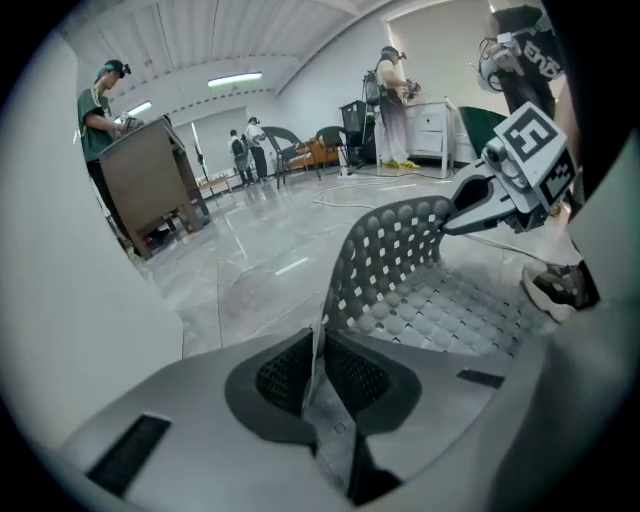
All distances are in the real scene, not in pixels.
The estimated distance from the point at (230, 289) to the point at (310, 274) is 180 millimetres.
The distance between the lens and the point at (310, 274) is 296 millimetres.
Measured from the camera, the closer of the point at (317, 192) and the point at (253, 195) is the point at (317, 192).
Checking the point at (193, 274) against the point at (230, 289), the one with less depth is the point at (230, 289).
Of the point at (186, 328) and the point at (240, 149), the one sitting further away is the point at (240, 149).
The point at (317, 192) and the point at (193, 274) are 804 millimetres apart.
From the point at (253, 195) to the point at (186, 328) it is 1575 millimetres.
